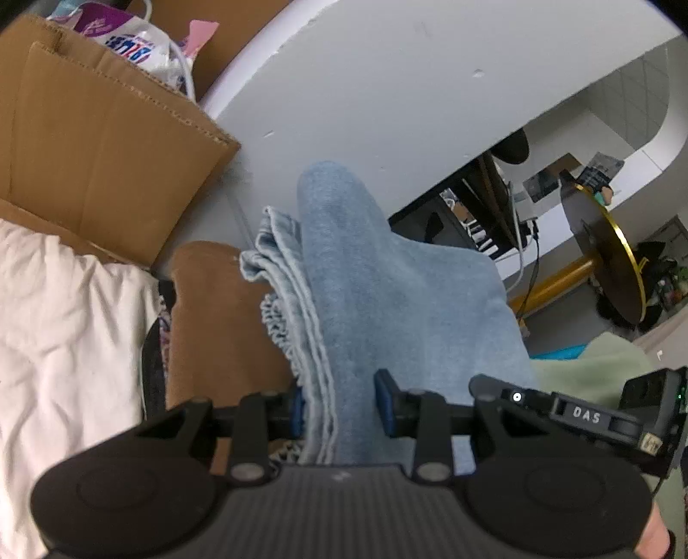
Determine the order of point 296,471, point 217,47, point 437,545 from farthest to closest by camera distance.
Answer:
point 217,47, point 296,471, point 437,545

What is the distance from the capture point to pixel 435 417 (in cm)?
8.0

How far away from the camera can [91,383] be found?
19.6 centimetres

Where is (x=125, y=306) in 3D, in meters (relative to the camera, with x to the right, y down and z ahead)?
(-0.222, 0.022, 0.260)

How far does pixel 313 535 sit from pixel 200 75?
1.657 feet

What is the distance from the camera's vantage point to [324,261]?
0.13 meters

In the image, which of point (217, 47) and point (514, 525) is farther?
point (217, 47)

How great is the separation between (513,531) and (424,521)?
0.62 inches

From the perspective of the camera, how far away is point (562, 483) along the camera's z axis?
0.139 feet

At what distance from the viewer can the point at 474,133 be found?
335 millimetres

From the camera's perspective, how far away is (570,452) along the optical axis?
2.02 inches

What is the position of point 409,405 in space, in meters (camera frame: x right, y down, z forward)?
(0.021, 0.040, 0.099)

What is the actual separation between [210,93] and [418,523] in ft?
1.57

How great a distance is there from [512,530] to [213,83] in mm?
505

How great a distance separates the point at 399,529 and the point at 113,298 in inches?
12.58

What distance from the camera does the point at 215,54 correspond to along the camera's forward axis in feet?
1.09

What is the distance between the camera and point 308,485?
0.170 feet

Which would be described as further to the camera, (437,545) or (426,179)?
(426,179)

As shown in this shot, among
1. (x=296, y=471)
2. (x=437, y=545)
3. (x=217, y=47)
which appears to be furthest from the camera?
(x=217, y=47)

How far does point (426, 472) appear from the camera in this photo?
0.06 m

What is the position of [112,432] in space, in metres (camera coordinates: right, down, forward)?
(-0.198, 0.125, 0.190)

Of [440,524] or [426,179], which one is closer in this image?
[440,524]
